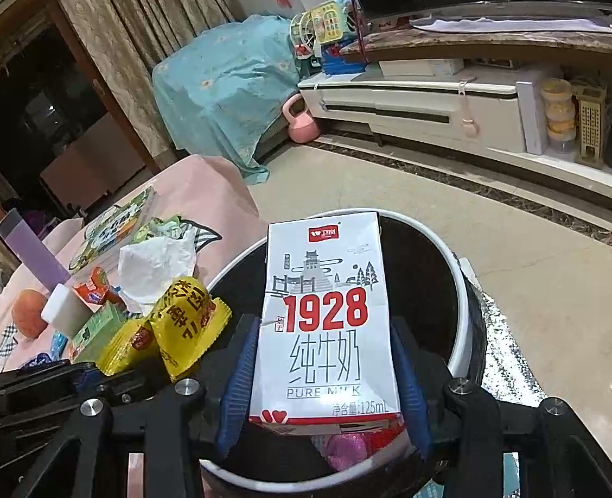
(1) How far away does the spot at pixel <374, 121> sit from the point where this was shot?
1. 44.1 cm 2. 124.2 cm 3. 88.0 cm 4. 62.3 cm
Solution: 2
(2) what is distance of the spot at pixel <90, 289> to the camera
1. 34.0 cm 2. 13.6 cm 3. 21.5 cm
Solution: 1
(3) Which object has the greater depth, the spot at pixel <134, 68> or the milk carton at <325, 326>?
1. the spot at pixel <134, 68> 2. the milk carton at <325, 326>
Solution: 1
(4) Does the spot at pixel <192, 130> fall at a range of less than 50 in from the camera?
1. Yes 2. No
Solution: 2
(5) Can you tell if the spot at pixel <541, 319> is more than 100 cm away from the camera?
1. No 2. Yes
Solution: 1
